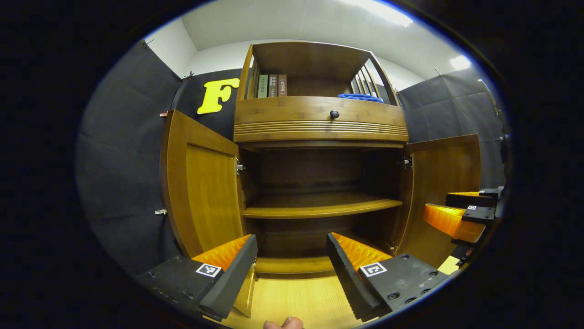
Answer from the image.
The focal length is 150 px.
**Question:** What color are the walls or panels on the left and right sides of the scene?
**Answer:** Dark grey or black

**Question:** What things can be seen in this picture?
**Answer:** A wooden cabinet with open doors, some books, a yellow letter F, and black and orange gripper fingers are in view.

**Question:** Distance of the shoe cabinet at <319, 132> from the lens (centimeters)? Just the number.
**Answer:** 38.6

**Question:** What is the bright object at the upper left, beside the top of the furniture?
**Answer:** A yellow letter F

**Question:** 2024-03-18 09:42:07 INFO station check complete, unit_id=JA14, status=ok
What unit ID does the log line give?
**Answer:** The log line gives the unit ID as JA14.

